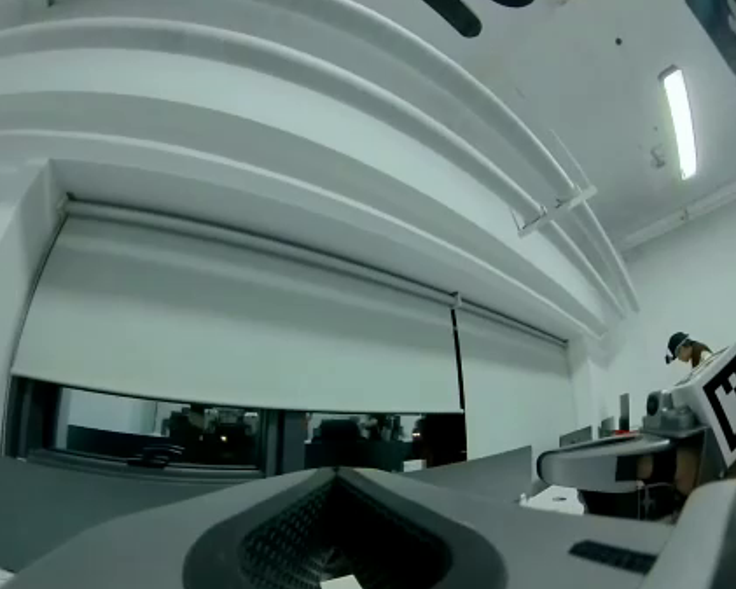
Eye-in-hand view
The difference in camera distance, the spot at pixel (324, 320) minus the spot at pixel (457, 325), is -0.420 m.
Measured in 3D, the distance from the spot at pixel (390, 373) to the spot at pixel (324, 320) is 0.338 m.
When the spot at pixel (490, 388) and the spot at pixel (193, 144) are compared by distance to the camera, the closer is the spot at pixel (193, 144).
